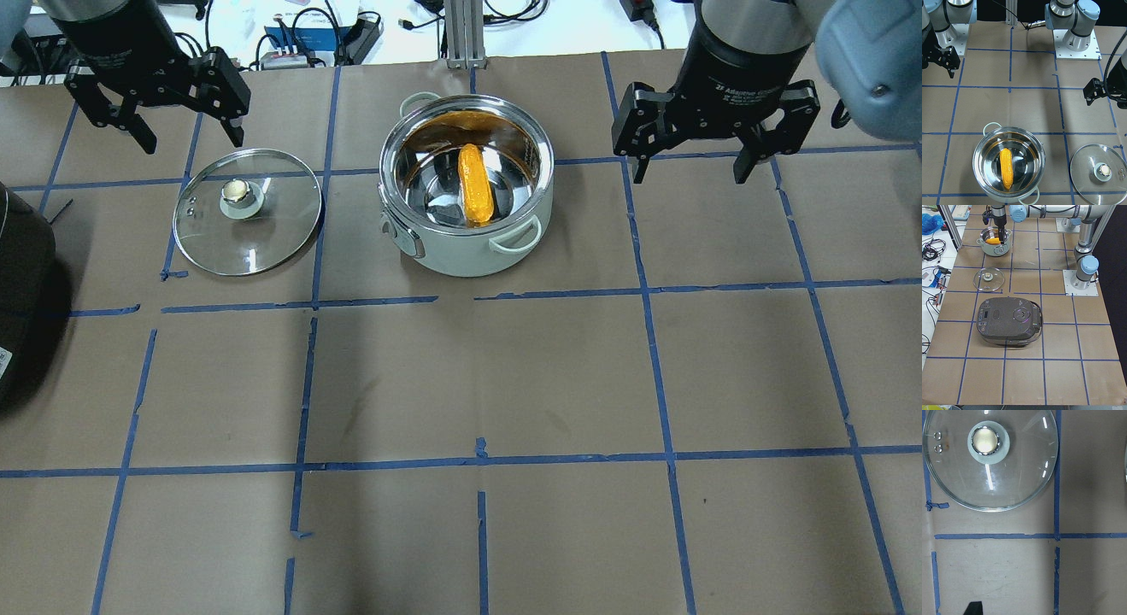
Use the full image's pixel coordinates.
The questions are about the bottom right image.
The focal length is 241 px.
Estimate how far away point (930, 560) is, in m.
0.472
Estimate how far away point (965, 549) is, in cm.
46.9
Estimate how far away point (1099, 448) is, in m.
0.438
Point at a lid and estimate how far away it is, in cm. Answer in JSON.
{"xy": [1019, 472], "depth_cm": 44.5}
